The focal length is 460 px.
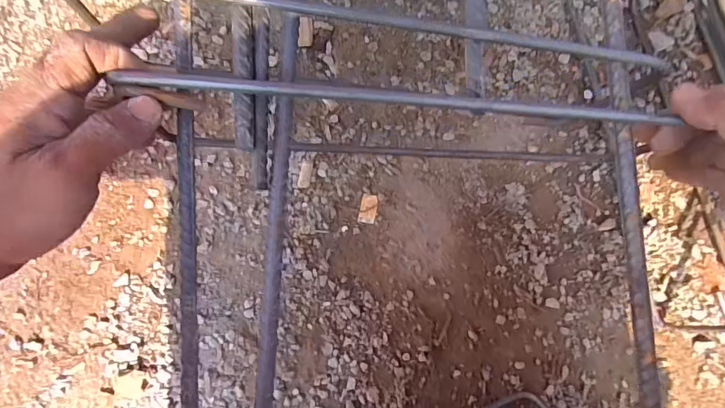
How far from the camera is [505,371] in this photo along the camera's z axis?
1.393ft

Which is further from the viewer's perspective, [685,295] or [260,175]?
[685,295]

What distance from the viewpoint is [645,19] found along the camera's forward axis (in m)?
0.475

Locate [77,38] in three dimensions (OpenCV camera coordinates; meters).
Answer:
(-0.138, -0.080, 0.224)

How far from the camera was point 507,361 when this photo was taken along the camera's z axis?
0.427 metres

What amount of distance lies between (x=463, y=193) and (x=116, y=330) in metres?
0.350

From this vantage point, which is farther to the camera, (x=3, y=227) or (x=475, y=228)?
(x=475, y=228)

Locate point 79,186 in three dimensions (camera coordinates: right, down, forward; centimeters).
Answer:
(-13.1, -0.8, 21.4)

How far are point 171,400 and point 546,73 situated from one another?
18.83 inches

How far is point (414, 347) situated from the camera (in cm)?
42.9

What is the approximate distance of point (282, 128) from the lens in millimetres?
260

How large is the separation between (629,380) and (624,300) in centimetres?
7.3

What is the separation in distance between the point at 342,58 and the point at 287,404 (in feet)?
1.110

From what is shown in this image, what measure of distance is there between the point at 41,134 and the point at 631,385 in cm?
49.1

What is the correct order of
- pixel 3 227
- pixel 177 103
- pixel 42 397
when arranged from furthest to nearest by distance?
pixel 42 397
pixel 177 103
pixel 3 227

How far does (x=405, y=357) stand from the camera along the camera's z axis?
42.7 cm

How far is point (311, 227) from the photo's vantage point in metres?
0.441

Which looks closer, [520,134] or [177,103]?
[177,103]

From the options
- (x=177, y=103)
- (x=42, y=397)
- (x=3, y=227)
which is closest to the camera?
(x=3, y=227)

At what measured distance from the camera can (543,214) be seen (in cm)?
45.3

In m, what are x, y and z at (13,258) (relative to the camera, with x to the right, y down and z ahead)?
(-0.162, 0.025, 0.215)

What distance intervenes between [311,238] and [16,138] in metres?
0.265

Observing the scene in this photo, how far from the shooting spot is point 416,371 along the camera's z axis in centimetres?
42.4
